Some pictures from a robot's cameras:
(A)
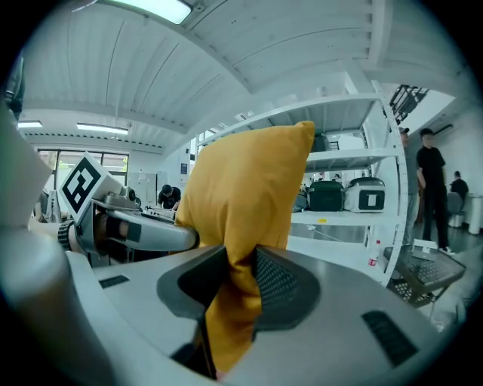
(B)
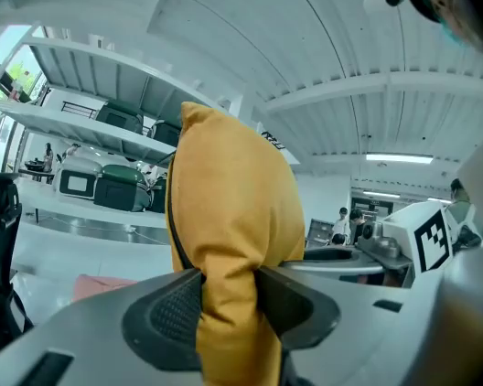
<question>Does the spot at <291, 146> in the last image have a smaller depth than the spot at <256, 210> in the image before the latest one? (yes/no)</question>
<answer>no</answer>
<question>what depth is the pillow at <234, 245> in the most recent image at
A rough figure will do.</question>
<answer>9 centimeters</answer>
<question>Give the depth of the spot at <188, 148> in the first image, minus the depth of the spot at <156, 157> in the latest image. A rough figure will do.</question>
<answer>342 centimeters</answer>
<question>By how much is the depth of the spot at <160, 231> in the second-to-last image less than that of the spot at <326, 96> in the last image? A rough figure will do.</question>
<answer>119 centimeters</answer>
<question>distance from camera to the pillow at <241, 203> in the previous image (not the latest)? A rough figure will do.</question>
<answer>10 centimeters</answer>
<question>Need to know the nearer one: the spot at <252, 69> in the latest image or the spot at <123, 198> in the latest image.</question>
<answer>the spot at <123, 198> in the latest image</answer>
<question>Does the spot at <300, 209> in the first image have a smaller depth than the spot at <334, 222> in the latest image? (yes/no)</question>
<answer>yes</answer>
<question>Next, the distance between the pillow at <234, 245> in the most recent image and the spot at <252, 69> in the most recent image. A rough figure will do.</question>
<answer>197 centimeters</answer>
